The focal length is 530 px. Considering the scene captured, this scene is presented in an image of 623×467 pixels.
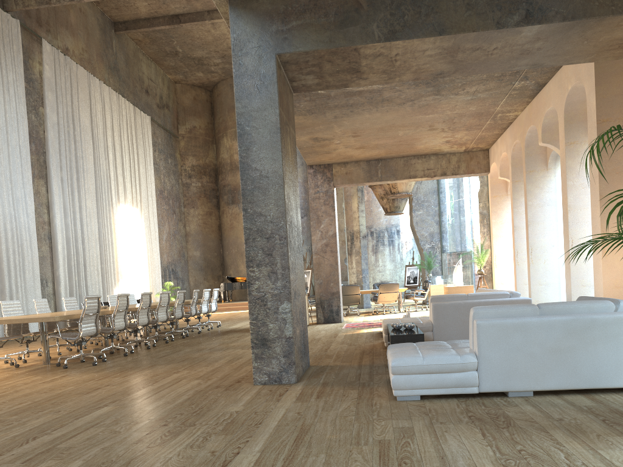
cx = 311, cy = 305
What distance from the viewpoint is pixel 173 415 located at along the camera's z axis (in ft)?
14.1

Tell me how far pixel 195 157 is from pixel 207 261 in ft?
17.5

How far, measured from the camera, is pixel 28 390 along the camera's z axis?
19.6 feet

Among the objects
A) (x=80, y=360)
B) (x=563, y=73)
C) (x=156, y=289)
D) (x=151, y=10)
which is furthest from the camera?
(x=156, y=289)

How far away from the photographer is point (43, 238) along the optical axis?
15.5m

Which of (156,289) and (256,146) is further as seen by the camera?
(156,289)

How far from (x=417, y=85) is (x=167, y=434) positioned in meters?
6.49

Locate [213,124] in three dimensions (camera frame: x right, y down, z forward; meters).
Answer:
(-5.22, -9.67, 28.58)

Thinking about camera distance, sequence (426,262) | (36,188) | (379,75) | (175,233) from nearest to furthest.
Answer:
(379,75)
(36,188)
(426,262)
(175,233)

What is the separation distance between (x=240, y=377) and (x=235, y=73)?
317 cm

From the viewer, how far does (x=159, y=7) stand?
19.8m

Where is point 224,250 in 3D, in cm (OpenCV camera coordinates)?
(-458, -293, 2823)

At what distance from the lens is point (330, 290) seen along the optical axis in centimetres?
1301

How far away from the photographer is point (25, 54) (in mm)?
15148

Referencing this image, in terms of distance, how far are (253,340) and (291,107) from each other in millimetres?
2759

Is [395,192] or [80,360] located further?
[395,192]

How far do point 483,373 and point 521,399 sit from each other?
339 mm

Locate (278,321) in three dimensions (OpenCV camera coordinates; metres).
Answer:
(-0.33, 0.16, 5.37)

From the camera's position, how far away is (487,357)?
4.22 m

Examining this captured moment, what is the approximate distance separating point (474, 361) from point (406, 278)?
18.2 m

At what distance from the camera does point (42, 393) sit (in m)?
5.69

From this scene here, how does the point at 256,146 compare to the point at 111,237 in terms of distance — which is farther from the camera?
the point at 111,237

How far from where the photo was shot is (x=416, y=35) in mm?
5085
